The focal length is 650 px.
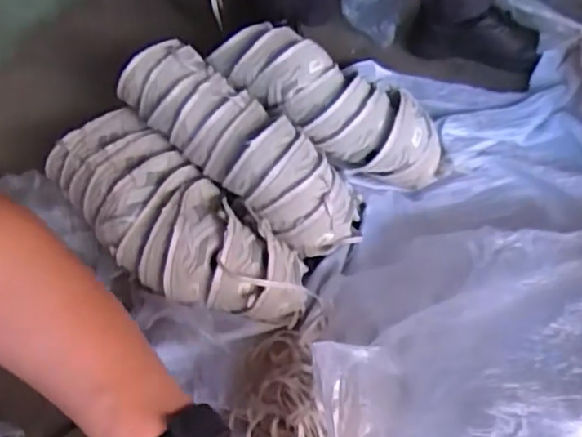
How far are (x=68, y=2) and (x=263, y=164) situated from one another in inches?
21.51

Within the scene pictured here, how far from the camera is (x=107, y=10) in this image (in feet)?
3.98

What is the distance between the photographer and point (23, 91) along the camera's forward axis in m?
1.12

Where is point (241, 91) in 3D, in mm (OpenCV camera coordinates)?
(-75, -190, 973)

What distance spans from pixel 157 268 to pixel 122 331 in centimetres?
54.1

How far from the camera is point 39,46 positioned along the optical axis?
3.695 ft

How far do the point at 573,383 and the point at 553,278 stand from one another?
5.62 inches

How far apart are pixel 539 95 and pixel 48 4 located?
856 millimetres

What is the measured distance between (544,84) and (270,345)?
0.65 meters

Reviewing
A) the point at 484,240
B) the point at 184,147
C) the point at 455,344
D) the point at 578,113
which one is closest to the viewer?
the point at 455,344

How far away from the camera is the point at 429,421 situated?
0.65 metres

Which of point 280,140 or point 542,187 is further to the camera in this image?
point 542,187

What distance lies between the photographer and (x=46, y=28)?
3.696ft

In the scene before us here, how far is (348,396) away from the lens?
668 mm

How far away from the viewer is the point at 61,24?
114.6 centimetres

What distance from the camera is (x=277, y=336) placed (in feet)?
2.97

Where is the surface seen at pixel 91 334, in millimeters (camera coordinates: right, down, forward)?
(-108, 63, 351)

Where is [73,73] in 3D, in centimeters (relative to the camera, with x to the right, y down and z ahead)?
(-38.9, -25.8, 115.9)

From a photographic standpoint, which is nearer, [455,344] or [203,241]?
[455,344]

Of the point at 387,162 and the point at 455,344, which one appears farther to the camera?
the point at 387,162

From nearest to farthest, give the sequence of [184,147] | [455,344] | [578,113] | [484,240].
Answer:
[455,344] → [484,240] → [184,147] → [578,113]

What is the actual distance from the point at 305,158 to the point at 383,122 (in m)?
0.14

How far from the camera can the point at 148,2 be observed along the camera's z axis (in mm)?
1218
